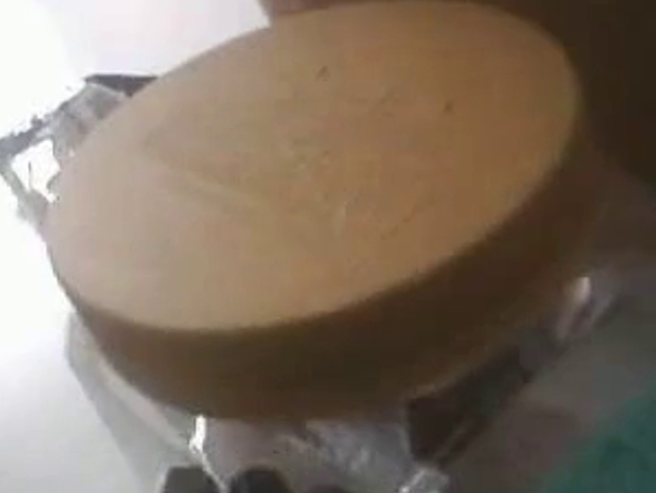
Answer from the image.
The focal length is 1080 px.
Straight-line distance, the surface at <599, 428> to the surface at <551, 188>?
5.5 cm

Depth-wise, how much farther is the surface at <514, 69> than the surface at <274, 401>?
2.6 cm

Tell me if the surface at <106, 406> is beyond 30 cm from the camera.
Yes

Say the depth of the surface at <599, 428>.
19.2 cm

How far is it from the surface at <514, 69> over to the surface at <203, 218>?
5.6 cm

depth from camera for the surface at <586, 366>
18.4 cm

Distance, the surface at <274, 401> to the surface at <586, 366>?
5.7 cm

